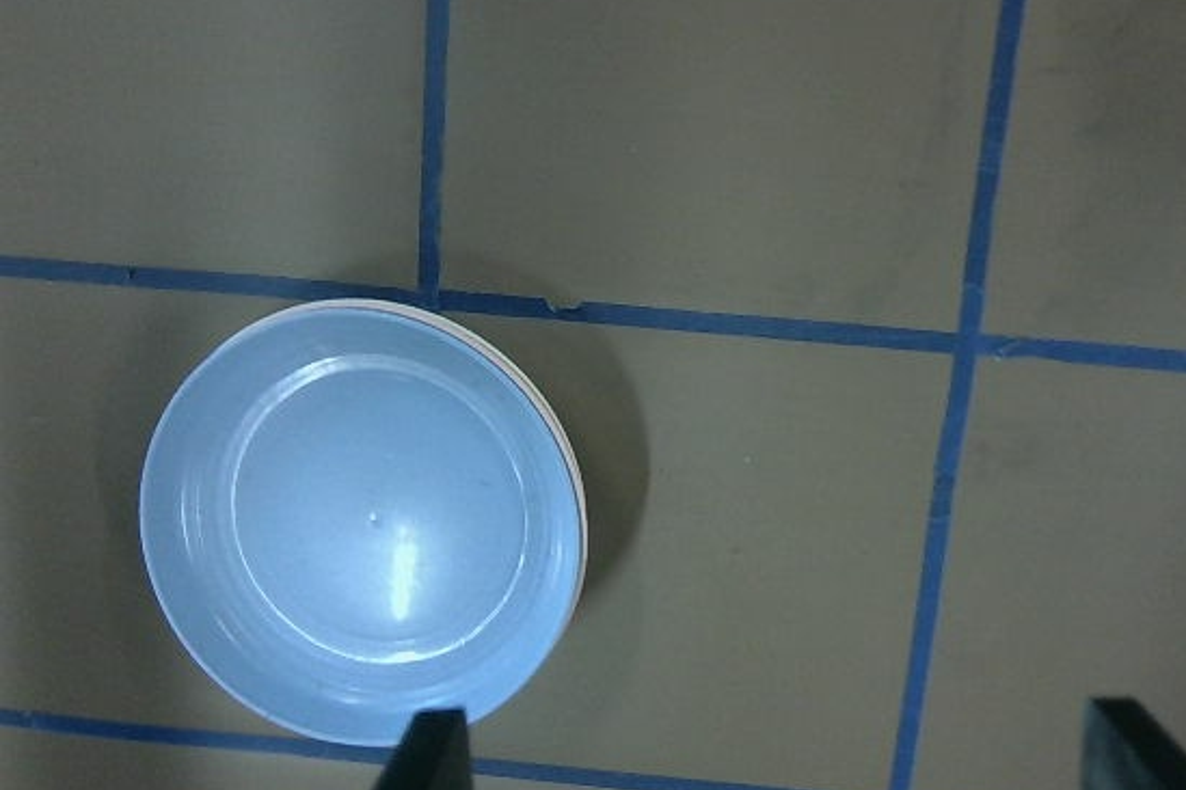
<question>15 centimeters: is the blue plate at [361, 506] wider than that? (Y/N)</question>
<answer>Y</answer>
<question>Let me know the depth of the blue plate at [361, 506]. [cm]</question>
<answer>48.4 centimeters from the camera.</answer>
